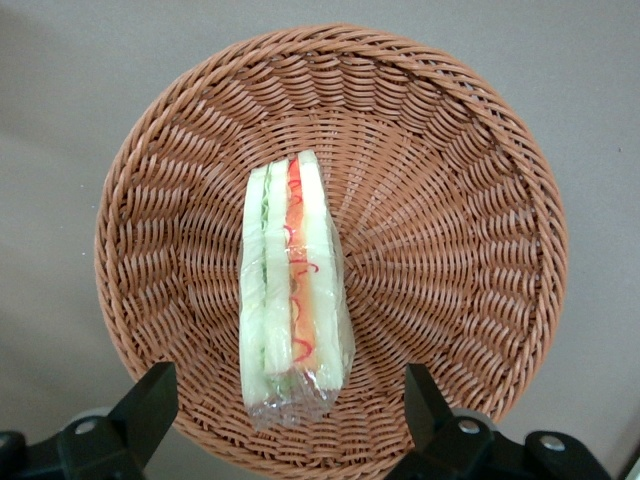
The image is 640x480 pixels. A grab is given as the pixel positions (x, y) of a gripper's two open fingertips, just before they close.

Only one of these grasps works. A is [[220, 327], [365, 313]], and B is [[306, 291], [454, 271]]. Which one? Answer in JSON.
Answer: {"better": "A", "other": "finger_hits_object"}

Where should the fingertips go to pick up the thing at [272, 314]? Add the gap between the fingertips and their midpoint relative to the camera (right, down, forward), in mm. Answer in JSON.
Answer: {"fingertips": [[210, 337], [375, 292]], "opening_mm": 89, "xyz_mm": [-16, 36, 199]}

